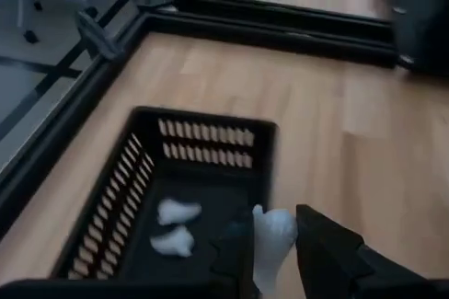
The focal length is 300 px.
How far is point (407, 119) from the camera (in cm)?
30.2
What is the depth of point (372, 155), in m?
0.274
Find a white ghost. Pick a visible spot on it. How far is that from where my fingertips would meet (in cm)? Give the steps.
Where the fingertips would meet: pixel (281, 220), depth: about 11.0 cm
White ghost: pixel (171, 244), depth: about 21.4 cm
Ahead = object depth - fingertip depth = 21.4 - 11.0 = 10.4 cm
Right of the fingertips: about -7.0 cm
Down from the fingertips: about 3.6 cm
Total distance = sqrt(ahead^2 + right^2 + down^2) = sqrt(10.4^2 + (-7.0)^2 + 3.6^2) = 13.0 cm
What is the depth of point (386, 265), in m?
0.063
